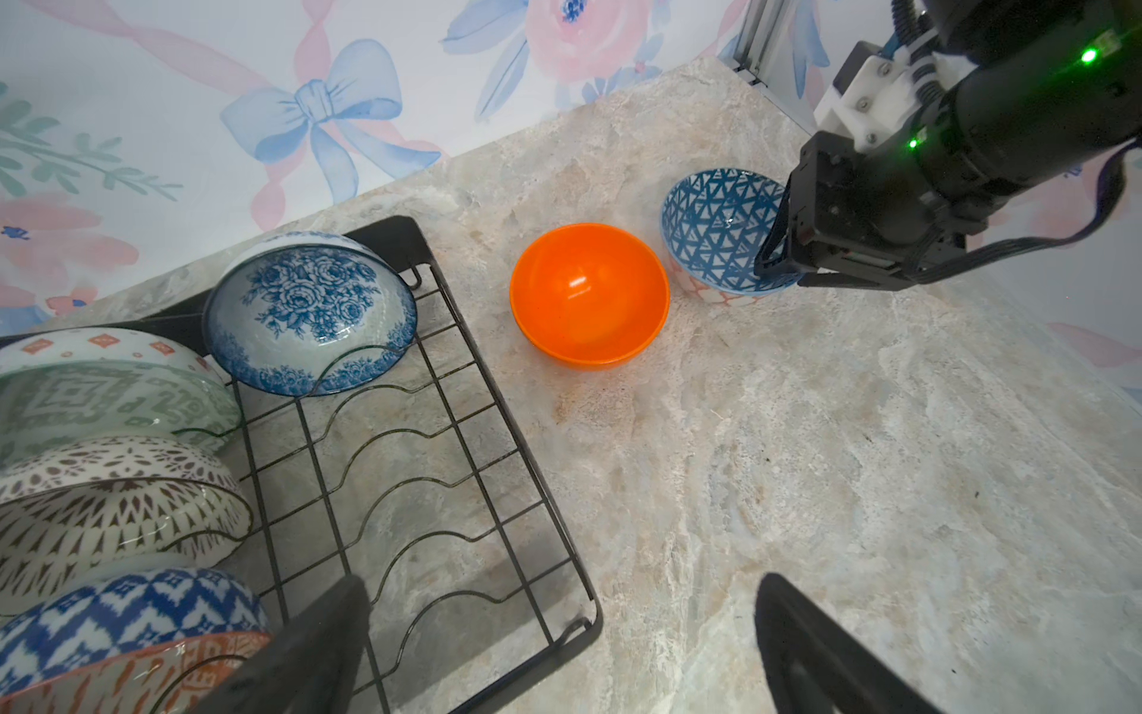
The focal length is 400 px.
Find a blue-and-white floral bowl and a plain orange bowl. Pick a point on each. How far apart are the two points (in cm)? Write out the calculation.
Blue-and-white floral bowl: pixel (311, 310), depth ≈ 29.3 cm
Plain orange bowl: pixel (589, 291), depth ≈ 31.2 cm
Gap across the image ≈ 20.6 cm
Depth gap = 31.2 - 29.3 = 1.9 cm
Total distance = sqrt(gap across the image^2 + depth gap^2) = sqrt(20.6^2 + 1.9^2) = 20.7 cm
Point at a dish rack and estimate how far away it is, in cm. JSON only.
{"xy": [509, 623], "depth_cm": 24.8}
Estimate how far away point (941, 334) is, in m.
0.330
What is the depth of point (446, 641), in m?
0.244
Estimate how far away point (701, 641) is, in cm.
24.4
